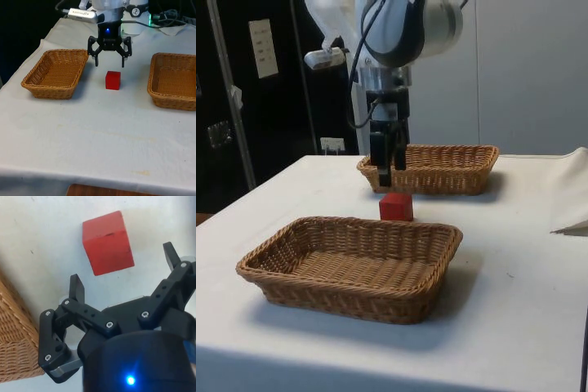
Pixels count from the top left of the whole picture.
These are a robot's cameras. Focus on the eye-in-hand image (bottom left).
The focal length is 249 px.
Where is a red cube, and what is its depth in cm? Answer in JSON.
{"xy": [107, 242], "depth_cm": 26.6}
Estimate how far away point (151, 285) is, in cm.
36.8
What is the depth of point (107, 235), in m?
0.262
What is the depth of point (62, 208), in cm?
29.5
